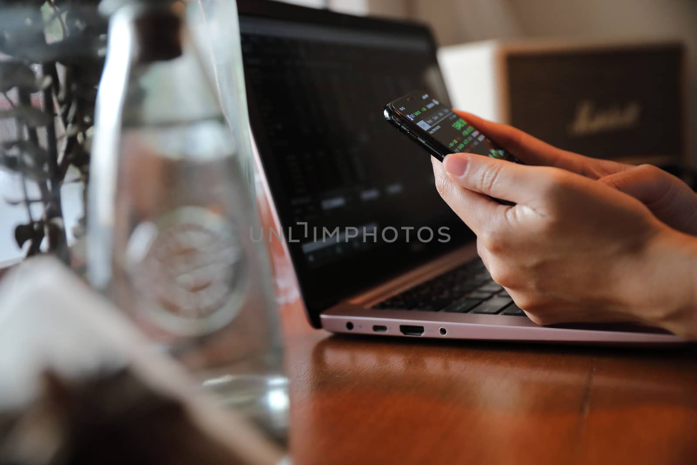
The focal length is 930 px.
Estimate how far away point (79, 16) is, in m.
0.47
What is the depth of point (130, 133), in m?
0.48
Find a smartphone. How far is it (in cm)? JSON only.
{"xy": [439, 127], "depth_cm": 67.5}
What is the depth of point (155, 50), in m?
0.48
